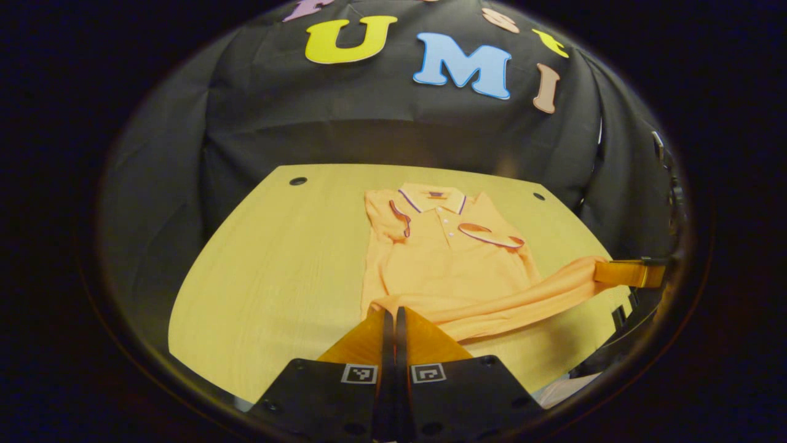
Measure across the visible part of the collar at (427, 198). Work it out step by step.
True span: about 16.8 cm
Opposite edges: (404, 196), (465, 202)
Span in the image = sqrt((465 - 404)^2 + (202 - 196)^2) = 61 px
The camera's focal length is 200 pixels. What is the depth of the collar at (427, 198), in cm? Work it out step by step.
Distance from the camera = focal length * true span / span in the image = 200 * 16.8 / 61 = 55.1 cm
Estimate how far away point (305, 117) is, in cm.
57.6
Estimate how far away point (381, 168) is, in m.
0.701
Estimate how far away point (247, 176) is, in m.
0.716
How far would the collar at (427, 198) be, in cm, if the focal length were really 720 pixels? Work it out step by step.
Distance from the camera = focal length * true span / span in the image = 720 * 16.8 / 61 = 198.3 cm
